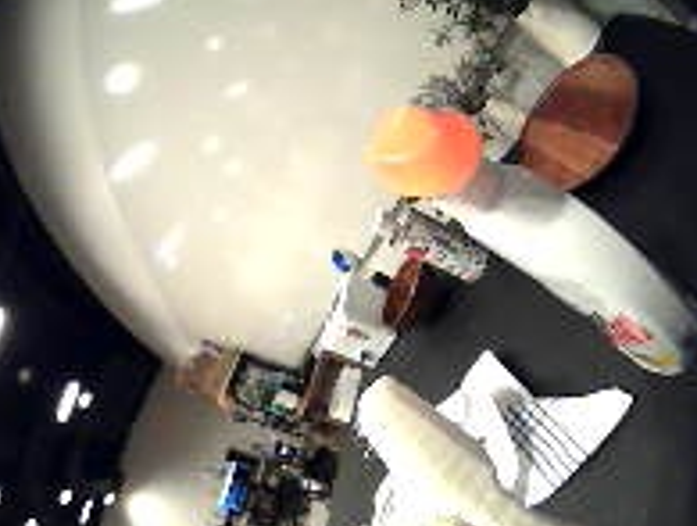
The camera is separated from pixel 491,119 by forty-four centimetres.
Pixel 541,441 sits nineteen centimetres from the camera.
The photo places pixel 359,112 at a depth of sixty-two centimetres.
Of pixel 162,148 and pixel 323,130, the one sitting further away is pixel 162,148.
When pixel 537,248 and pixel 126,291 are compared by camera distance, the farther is pixel 126,291.
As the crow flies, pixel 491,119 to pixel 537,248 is forty-seven centimetres.
